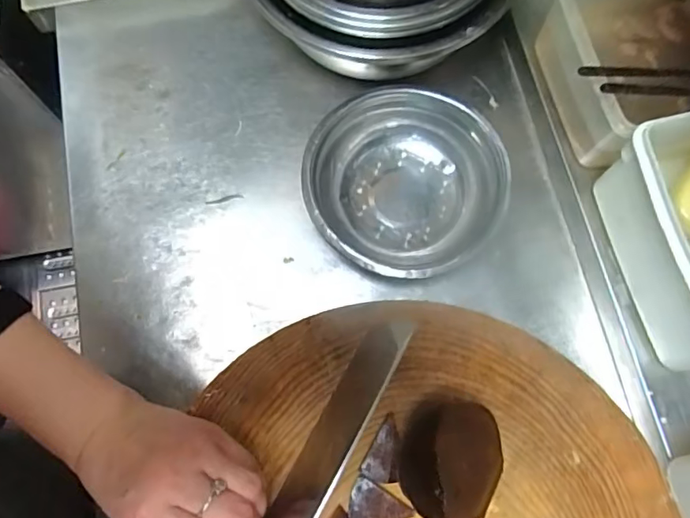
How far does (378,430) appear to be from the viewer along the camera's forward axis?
13.74 inches

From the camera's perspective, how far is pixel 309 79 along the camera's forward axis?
53.7cm

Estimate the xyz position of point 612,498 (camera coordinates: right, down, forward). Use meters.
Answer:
(0.178, 0.160, 0.337)

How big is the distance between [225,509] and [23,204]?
2.725ft

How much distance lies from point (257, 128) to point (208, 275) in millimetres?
162

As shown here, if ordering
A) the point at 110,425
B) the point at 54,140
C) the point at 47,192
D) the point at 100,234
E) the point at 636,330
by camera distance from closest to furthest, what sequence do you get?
the point at 110,425, the point at 636,330, the point at 100,234, the point at 54,140, the point at 47,192

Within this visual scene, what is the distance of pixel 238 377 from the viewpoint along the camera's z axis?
358 mm

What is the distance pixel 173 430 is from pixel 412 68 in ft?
1.28

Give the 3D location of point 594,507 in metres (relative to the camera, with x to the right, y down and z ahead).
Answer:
(0.166, 0.165, 0.336)

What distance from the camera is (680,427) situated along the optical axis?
42.3cm

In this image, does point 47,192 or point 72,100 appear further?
point 47,192

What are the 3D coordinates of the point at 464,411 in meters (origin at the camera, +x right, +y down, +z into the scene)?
(0.076, 0.096, 0.319)

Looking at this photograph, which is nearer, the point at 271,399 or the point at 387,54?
the point at 271,399

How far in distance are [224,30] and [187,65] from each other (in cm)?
6.1

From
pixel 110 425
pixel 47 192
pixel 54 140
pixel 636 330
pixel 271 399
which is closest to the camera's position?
pixel 110 425

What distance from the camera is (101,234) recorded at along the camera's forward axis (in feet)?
1.62

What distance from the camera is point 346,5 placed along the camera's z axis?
430mm

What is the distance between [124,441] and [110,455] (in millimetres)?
11

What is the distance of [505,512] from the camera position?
0.34 m

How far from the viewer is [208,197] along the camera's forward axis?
1.652ft

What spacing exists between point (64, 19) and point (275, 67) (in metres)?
0.26

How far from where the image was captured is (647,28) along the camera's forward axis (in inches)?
19.50
